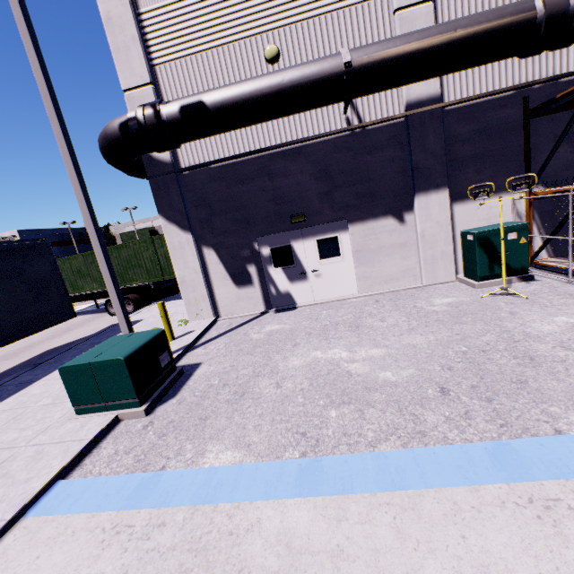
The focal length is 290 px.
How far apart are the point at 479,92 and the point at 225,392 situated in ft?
33.2

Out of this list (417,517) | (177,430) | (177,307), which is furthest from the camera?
(177,307)

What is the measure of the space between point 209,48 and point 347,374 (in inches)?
381

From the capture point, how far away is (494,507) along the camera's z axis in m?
2.47

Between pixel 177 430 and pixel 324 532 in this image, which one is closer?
pixel 324 532

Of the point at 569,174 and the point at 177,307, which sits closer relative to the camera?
the point at 569,174

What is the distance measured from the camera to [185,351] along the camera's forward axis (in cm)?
763

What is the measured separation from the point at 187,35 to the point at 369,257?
335 inches

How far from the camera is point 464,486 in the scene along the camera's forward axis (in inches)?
106

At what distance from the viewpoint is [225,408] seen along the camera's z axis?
4801 millimetres

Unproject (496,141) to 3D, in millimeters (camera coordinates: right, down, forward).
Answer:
(5969, -4154, 8180)

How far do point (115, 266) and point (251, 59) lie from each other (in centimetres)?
1186

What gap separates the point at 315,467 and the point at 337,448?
40 cm

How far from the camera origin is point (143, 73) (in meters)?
8.50

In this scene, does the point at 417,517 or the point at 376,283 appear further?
the point at 376,283

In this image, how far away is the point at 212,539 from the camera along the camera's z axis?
2.69 m

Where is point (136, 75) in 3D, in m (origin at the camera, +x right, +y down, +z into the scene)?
(-4.46, -6.27, 8.52)

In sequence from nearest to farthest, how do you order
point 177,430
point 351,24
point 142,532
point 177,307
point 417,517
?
point 417,517
point 142,532
point 177,430
point 351,24
point 177,307

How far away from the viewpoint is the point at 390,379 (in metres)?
4.65

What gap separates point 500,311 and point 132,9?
12533 mm

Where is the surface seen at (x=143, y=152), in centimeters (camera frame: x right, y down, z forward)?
(-407, -381, 816)

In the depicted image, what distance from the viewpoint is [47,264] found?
9.61 meters

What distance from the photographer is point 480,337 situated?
5.37 meters
